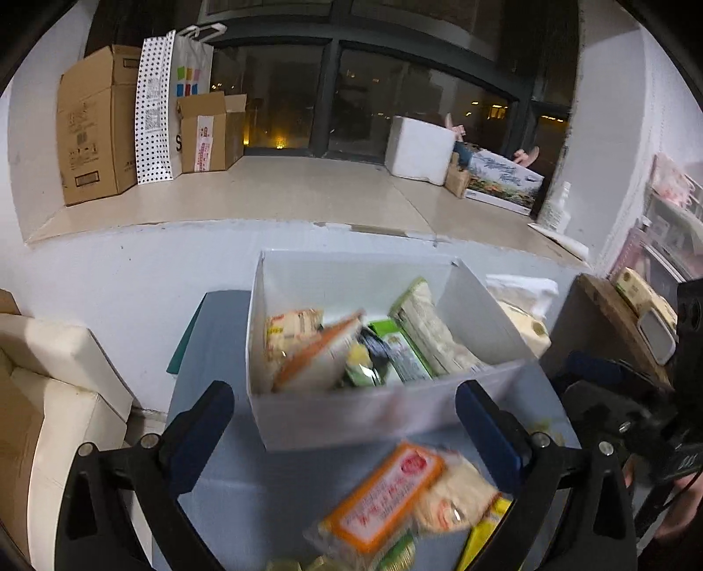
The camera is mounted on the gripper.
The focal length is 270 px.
true distance the orange-and-white bag at (316, 359) to the white open box at (382, 417) - 9 centimetres
range to the white foam box at (417, 149) - 64 centimetres
viewer distance to the orange packet at (386, 496) - 20 centimetres
camera depth of the cream packet at (456, 496) - 19 centimetres
straight-line distance the cream packet at (456, 496) to the pale green-edged bag at (430, 324) - 21 centimetres
the orange-and-white bag at (316, 359) depth (from camera) - 18 centimetres
